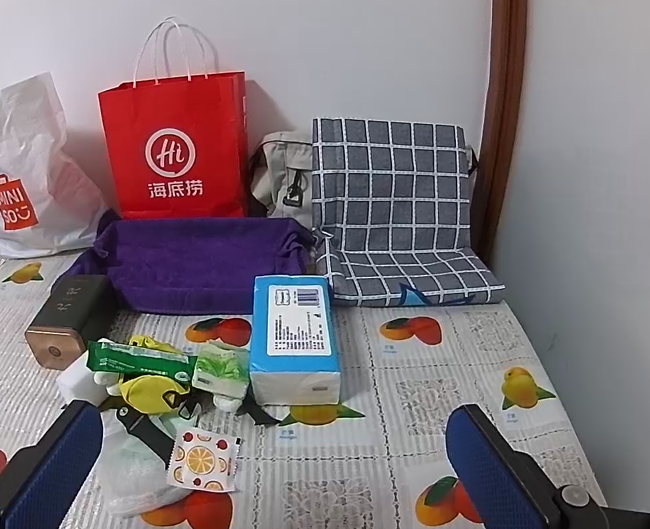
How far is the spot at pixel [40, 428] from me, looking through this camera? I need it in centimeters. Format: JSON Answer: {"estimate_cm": 33.8}
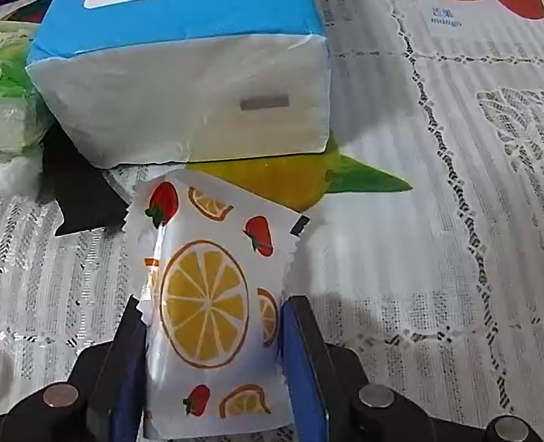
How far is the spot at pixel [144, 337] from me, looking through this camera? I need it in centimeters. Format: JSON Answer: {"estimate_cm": 10.1}
